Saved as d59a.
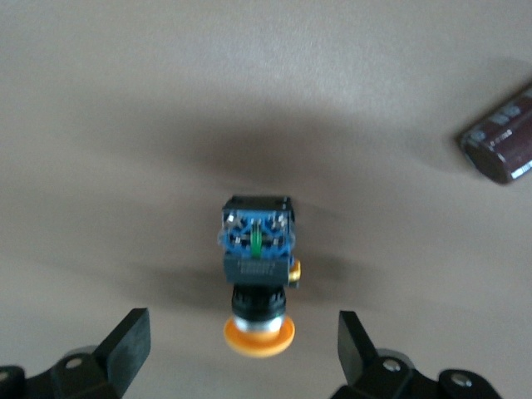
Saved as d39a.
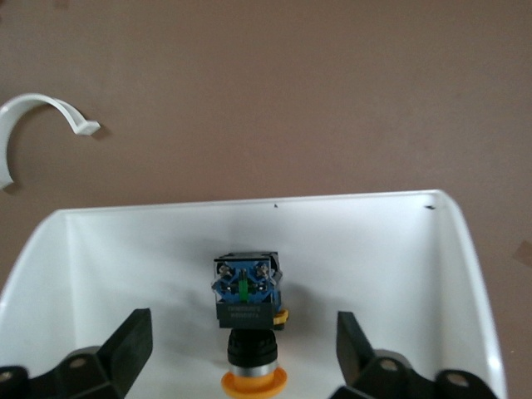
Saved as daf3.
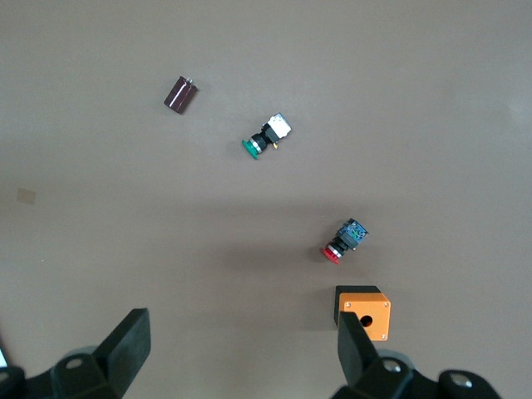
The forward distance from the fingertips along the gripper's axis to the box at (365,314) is 13.7 inches.
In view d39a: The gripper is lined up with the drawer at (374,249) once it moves 3.0 inches right and 1.0 inches up.
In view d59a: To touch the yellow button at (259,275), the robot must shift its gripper 0.2 inches right, 0.9 inches up and 0.0 inches back.
